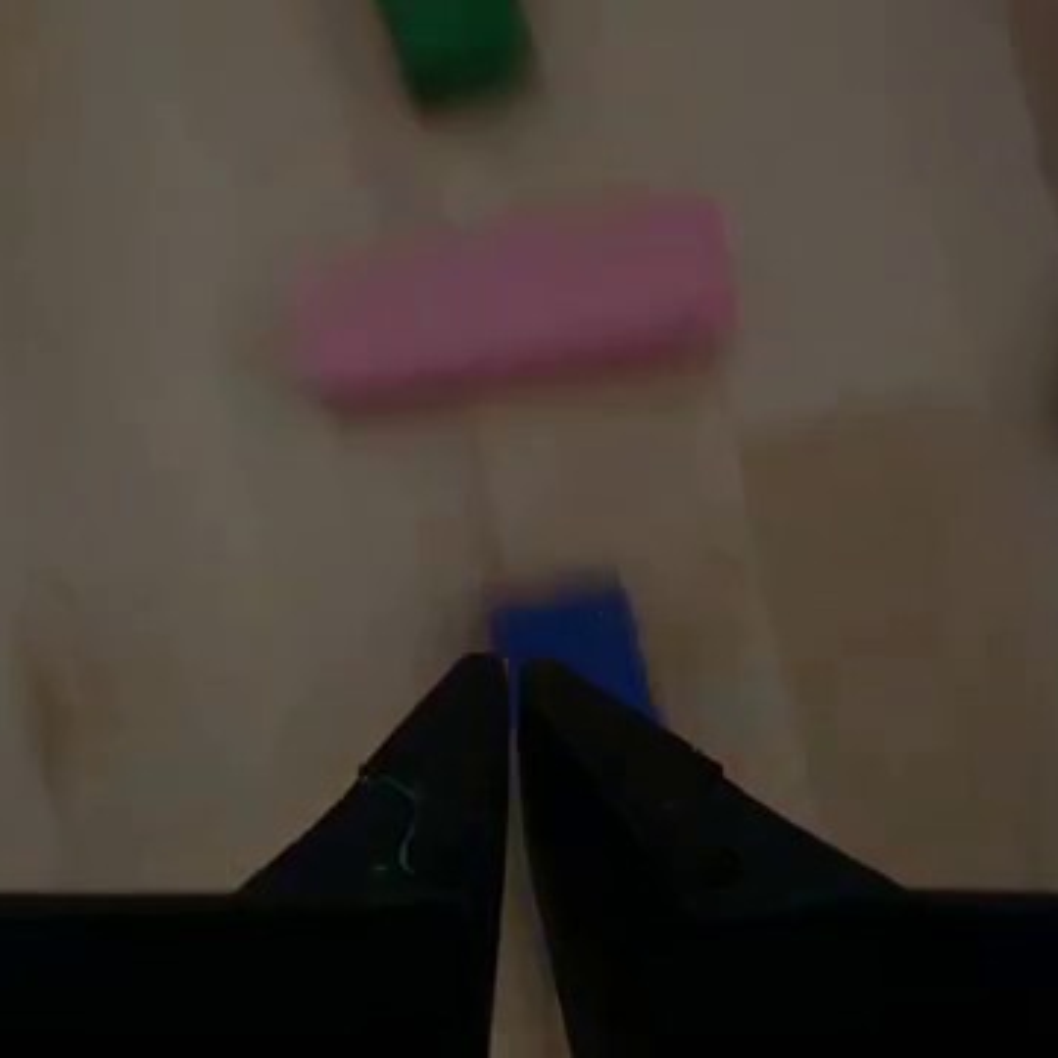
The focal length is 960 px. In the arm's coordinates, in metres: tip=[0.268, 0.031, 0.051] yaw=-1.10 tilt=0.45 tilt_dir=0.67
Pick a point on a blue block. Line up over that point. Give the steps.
Blue block: at (577, 639)
Where the gripper would land: (514, 664)
Error right in the picture ≈ 0.010 m
Error up in the picture ≈ 0.005 m
Picture right, in the arm's axes = (cos(yaw), sin(yaw)) = (cos(-1.10), sin(-1.10)) = (0.454, -0.891)
Picture up, in the arm's axes = (-sin(yaw), cos(yaw)) = (0.891, 0.454)
Move = error right × picture right + error up × picture up = 0.010 × (0.454, -0.891) + 0.005 × (0.891, 0.454) = (0.009, -0.007) m
Target = tip + move = (0.268, 0.031) + (0.009, -0.007) = (0.277, 0.024) m
Distance to move = √(0.009² + (-0.007)²) = 0.011 m
Already lined up (within 0.02 m)? 0.011 < 0.02, so yes
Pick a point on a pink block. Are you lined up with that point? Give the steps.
Pink block: at (509, 301)
Where the gripper would land: (514, 664)
Error right in the picture ≈ -0.001 m
Error up in the picture ≈ 0.064 m
Picture right, in the arm's axes = (cos(yaw), sin(yaw)) = (cos(-1.10), sin(-1.10)) = (0.454, -0.891)
Picture up, in the arm's axes = (-sin(yaw), cos(yaw)) = (0.891, 0.454)
Move = error right × picture right + error up × picture up = -0.001 × (0.454, -0.891) + 0.064 × (0.891, 0.454) = (0.057, 0.030) m
Target = tip + move = (0.268, 0.031) + (0.057, 0.030) = (0.325, 0.061) m
Distance to move = √(0.057² + 0.030²) = 0.064 m
Lined up (within 0.02 m)? 0.064 ≥ 0.02, so no
